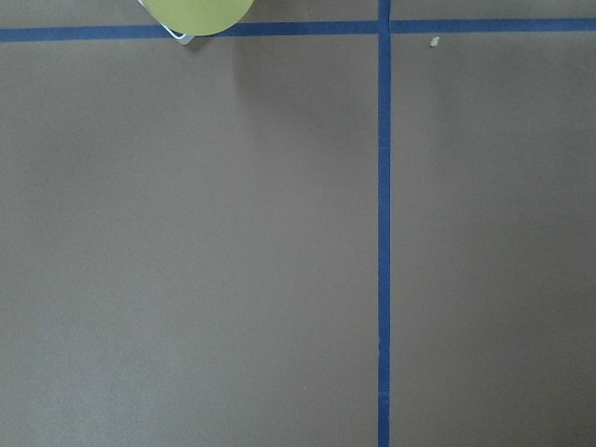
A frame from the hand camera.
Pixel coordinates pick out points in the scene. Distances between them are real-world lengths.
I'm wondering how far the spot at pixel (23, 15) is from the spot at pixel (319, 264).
approx. 30.5 centimetres
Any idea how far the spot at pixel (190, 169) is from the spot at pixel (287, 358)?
approx. 17.8 centimetres
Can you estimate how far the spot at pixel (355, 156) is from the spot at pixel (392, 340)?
approx. 15.8 centimetres
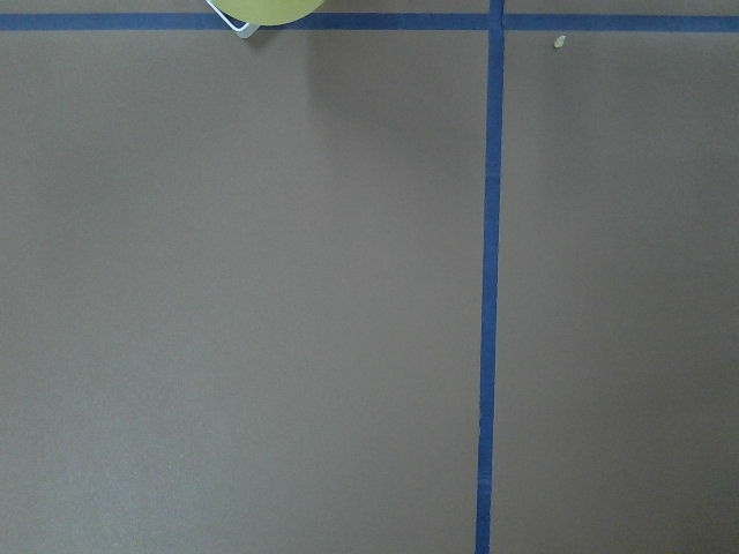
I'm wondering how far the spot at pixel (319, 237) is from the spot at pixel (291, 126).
approx. 7.2 centimetres
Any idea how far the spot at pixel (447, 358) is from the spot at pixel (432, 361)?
approx. 1.0 centimetres
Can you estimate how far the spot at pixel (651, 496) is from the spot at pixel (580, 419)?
approx. 7.8 centimetres
